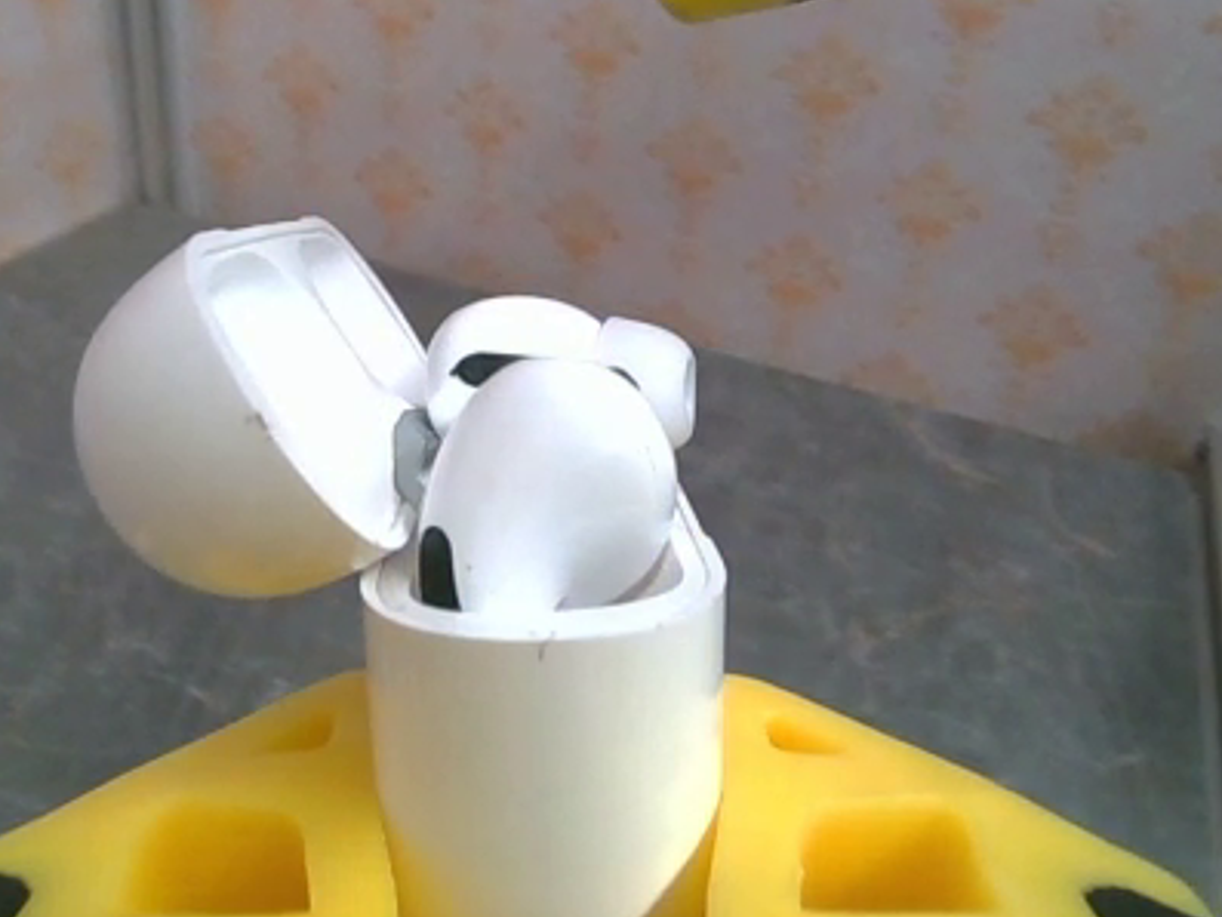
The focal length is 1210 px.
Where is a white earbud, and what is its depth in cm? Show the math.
Position in the image: (546, 512)
Edge pixels: (429, 482), (675, 496)
Size in the image = sqrt((675 - 429)**2 + (496 - 482)**2) = 246 px
True size ~ 1.5 cm
Distance from the camera = focal length * true size / size in the image = 1210 * 1.5 / 246 = 7.4 cm
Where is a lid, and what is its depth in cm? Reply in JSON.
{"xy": [253, 373], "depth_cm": 7.8}
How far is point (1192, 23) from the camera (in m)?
0.603
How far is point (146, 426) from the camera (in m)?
0.080
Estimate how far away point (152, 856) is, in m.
0.074
